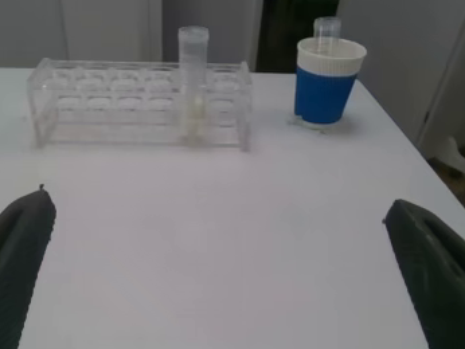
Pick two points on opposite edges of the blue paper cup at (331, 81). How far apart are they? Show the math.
Actual span ≈ 6.2 cm
Edges: (297, 79), (352, 83)
Span in the image = sqrt((352 - 297)^2 + (83 - 79)^2) = 55 px
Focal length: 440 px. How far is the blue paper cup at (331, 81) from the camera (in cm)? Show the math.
Depth = focal length * actual span / span in the image = 440 * 6.2 / 55 = 49.6 cm
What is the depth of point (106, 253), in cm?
35.9
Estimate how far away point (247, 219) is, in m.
0.40
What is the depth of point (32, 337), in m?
0.29
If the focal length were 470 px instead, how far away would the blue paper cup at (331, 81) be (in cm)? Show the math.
Depth = focal length * actual span / span in the image = 470 * 6.2 / 55 = 53.0 cm
